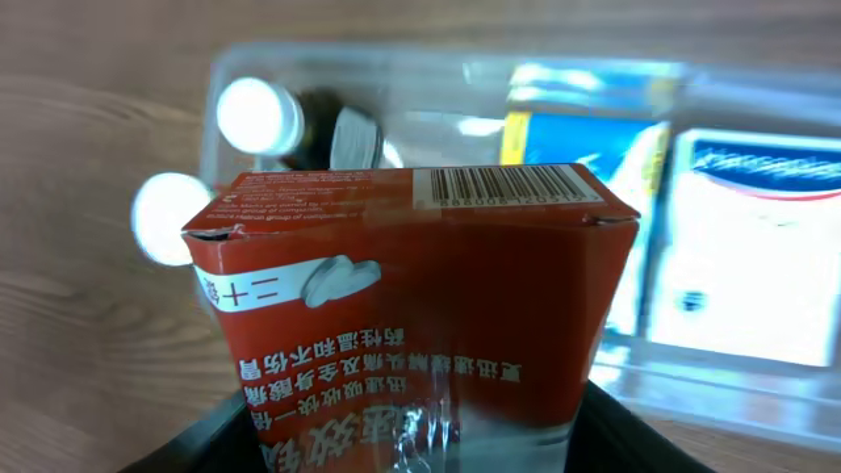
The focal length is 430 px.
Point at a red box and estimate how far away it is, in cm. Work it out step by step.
Location: (408, 302)
Endpoints: (218, 318), (605, 318)
Size in the image = 605 - 218 = 387 px
Actual size ~ 5.6 cm
Distance = focal length * actual size / size in the image = 430 * 5.6 / 387 = 6.2 cm
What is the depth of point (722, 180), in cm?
17.8
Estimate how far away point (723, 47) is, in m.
0.208
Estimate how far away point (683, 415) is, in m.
0.235
